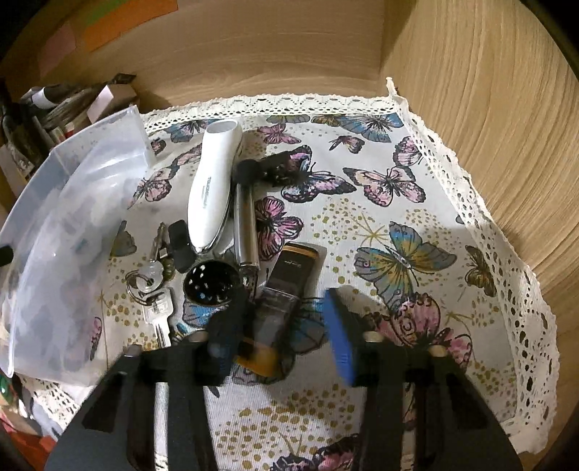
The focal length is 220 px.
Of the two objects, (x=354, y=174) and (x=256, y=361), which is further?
(x=354, y=174)

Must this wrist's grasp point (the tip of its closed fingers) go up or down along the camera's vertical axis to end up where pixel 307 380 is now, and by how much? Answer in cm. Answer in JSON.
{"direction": "down", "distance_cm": 3.4}

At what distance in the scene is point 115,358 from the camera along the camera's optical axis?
0.100m

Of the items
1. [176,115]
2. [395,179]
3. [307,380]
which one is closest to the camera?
[307,380]

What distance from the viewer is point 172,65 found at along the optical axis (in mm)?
254

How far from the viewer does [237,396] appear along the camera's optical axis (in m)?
0.092

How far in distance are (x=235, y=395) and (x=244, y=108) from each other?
1.017 ft

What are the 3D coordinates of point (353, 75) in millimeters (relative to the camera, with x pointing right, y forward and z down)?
(113, 278, -267)

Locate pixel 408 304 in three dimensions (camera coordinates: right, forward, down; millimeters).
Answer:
(74, 114, 38)

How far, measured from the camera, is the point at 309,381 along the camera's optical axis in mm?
97

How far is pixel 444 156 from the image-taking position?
15.4cm

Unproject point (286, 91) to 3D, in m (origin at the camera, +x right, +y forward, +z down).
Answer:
(0.005, 0.312, -0.246)

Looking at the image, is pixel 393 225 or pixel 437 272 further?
pixel 393 225

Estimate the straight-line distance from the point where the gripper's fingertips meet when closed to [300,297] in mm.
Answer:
13

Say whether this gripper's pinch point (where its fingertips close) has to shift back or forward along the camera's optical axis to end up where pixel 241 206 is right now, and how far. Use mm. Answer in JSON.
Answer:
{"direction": "forward", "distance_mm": 25}

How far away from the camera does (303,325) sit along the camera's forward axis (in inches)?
4.51

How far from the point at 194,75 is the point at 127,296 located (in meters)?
0.352

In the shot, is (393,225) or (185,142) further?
(185,142)

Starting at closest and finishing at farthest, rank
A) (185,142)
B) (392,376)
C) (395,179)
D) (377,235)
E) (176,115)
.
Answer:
(392,376), (377,235), (395,179), (185,142), (176,115)

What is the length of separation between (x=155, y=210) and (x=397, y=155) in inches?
9.68

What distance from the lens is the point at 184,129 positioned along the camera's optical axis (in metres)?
0.252

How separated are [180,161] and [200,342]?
8.14 inches

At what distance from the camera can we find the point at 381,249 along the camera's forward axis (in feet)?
0.463

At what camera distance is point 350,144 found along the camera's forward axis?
0.216 m

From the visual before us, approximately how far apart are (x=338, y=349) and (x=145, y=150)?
26.5 centimetres

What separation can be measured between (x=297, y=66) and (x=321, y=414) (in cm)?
40.7

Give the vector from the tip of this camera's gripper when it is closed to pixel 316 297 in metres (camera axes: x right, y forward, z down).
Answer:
(0.018, -0.006, -0.005)
